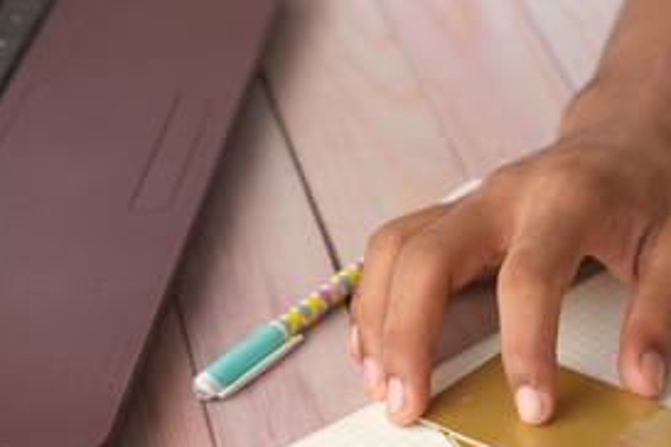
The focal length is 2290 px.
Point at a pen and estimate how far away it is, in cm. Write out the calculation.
Pixel: (283, 330)
Endpoints: (197, 396), (480, 180)
Apparent size = √((480 - 197)² + (396 - 180)²) = 356 px
Actual size ≈ 13.3 cm
Distance = focal length · actual size / apparent size = 2290 · 13.3 / 356 = 85.6 cm
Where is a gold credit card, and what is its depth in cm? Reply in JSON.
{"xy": [576, 431], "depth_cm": 80.4}
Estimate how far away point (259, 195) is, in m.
0.944
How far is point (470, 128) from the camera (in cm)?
98.5
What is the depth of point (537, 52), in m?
1.040
